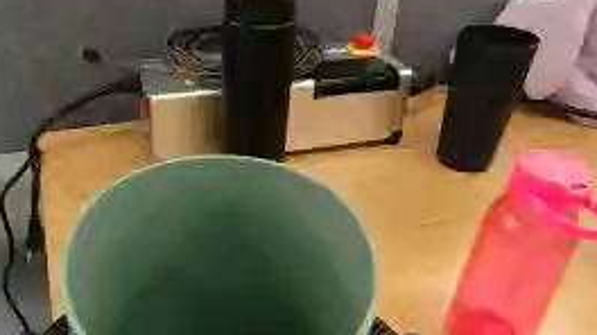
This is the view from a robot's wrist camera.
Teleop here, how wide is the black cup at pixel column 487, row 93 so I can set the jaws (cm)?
I'd put it at 8.0 cm.

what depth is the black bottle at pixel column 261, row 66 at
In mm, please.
I'd say 538 mm.

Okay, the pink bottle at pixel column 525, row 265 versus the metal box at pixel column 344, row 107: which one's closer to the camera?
The pink bottle is closer.

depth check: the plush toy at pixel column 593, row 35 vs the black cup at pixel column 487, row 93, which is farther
The plush toy is the farther one.

